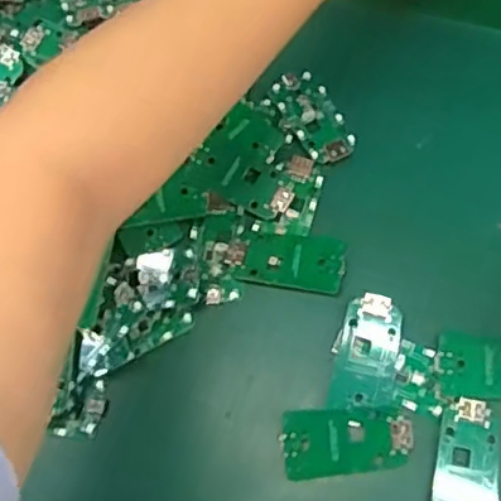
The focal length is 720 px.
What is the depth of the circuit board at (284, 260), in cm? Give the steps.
Edge pixels: (240, 256), (345, 273)
Real span ≈ 5.8 cm
Apparent span = √((345 - 240)² + (273 - 256)²) = 106 px
Distance from the camera = focal length · real span / apparent span = 720 · 5.8 / 106 = 39.4 cm
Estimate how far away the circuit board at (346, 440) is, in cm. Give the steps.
Edge pixels: (281, 450), (413, 433)
Real span ≈ 6.5 cm
Apparent span = √((413 - 281)² + (450 - 433)²) = 133 px
Distance from the camera = focal length · real span / apparent span = 720 · 6.5 / 133 = 35.2 cm
